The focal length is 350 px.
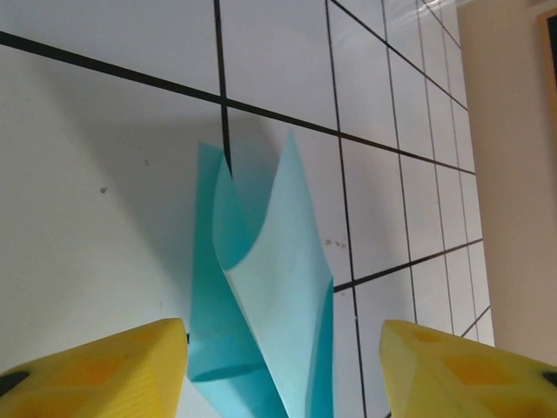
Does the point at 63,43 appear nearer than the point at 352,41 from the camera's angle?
Yes

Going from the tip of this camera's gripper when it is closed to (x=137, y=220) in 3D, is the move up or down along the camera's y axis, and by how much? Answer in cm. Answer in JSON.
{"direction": "up", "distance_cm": 3.1}

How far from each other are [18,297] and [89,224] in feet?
0.090

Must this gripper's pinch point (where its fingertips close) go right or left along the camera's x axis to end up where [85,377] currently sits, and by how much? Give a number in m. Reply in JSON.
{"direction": "left", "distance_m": 0.042}

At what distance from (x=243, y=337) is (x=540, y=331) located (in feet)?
1.857

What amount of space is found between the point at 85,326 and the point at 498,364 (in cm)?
11.1

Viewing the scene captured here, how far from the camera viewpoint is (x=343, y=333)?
0.212m

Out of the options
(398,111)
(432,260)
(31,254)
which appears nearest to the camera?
(31,254)

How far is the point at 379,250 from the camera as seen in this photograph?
26.1 cm

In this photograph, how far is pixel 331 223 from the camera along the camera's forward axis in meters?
0.214

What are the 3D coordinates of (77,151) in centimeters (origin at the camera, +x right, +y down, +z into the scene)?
(-6.4, -1.9, 11.0)

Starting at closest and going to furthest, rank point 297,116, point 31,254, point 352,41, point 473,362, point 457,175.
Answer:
point 473,362 < point 31,254 < point 297,116 < point 352,41 < point 457,175

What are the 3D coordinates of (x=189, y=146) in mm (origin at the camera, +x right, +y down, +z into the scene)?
(-36, -26, 142)

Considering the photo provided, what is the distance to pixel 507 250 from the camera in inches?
21.35

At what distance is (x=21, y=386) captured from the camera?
61 millimetres

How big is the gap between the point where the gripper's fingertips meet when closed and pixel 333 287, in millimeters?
121

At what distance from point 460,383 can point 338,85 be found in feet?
0.697

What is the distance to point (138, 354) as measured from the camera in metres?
0.071

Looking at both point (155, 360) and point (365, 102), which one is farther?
point (365, 102)

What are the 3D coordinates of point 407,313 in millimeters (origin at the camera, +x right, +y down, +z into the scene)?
(110, 86, 287)

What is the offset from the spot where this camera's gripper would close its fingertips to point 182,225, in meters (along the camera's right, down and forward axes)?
(-0.039, -0.028, 0.042)

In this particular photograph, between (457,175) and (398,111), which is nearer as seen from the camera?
(398,111)

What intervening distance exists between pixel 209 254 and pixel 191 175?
1.32 inches

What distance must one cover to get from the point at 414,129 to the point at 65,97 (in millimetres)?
317

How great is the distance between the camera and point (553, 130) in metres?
0.508

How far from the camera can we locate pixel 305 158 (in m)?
0.201

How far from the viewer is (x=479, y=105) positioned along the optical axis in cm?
56.5
